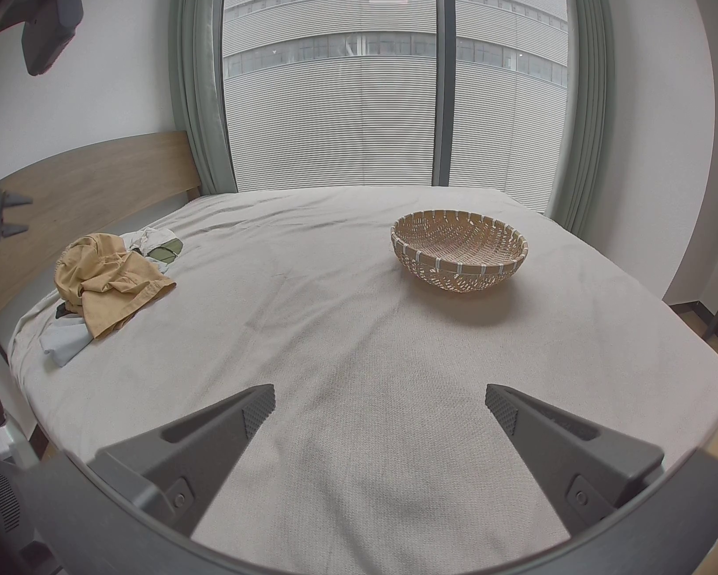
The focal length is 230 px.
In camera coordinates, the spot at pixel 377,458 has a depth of 0.19 m.
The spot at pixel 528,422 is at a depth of 0.06 m.
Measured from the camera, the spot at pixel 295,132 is 1.25 m away.
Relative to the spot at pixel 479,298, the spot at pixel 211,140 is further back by 0.77 m.
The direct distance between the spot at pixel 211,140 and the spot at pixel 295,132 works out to 0.54 m.
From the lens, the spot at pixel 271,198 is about 1.12 m away.
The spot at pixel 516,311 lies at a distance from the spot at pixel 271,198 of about 1.18 m.
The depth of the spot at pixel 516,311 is 0.33 m.
